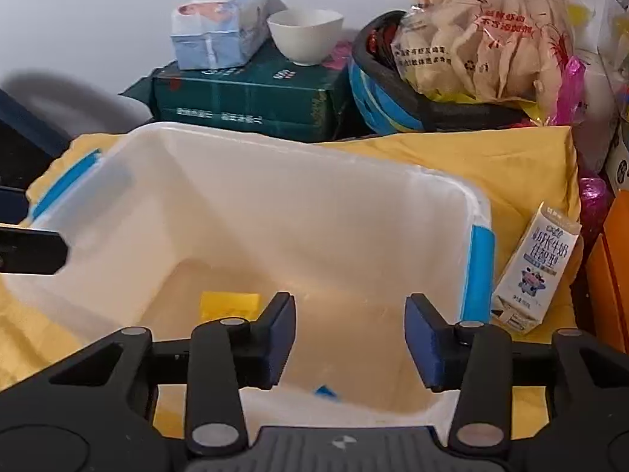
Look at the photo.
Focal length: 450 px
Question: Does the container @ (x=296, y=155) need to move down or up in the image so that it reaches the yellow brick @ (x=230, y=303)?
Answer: down

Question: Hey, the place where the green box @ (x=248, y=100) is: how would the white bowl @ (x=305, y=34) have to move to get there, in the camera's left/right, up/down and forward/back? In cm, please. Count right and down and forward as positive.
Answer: [-7.4, +8.4, +1.1]

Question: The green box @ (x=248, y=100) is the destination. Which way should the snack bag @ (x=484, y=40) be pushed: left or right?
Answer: left

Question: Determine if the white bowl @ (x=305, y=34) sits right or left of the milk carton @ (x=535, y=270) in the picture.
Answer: left

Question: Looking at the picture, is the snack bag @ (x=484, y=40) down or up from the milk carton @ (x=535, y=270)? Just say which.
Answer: up

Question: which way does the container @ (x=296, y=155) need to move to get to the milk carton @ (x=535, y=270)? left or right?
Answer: right

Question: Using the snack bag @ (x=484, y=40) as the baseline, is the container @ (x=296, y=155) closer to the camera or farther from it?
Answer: closer

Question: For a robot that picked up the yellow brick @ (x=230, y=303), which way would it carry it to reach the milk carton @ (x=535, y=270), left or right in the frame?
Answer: right

